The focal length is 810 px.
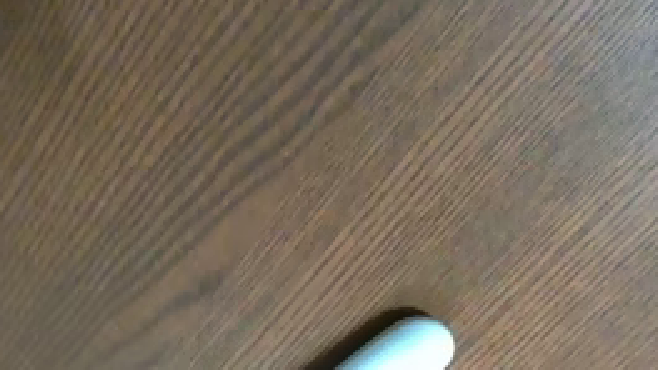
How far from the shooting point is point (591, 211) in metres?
0.23

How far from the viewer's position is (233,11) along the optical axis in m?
0.21

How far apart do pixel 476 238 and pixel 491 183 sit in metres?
0.02

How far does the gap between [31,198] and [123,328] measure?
5.1 cm

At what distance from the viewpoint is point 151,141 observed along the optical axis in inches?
8.85

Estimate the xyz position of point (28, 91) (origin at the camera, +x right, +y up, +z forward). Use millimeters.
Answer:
(-83, 26, 219)

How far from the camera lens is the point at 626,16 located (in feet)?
0.69

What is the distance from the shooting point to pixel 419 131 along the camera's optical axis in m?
0.22

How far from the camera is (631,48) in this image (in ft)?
0.71

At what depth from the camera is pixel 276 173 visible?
229mm

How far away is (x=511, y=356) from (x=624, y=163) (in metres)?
0.07

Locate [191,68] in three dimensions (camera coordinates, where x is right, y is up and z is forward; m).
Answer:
(-0.037, 0.031, 0.217)

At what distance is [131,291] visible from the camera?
0.805ft

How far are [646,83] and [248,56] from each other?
104 mm

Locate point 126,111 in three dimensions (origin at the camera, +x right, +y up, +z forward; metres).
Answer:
(-0.056, 0.020, 0.221)

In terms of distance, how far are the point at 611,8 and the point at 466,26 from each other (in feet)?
0.12

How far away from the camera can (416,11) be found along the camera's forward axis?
0.21 metres

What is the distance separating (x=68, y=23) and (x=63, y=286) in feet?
0.27
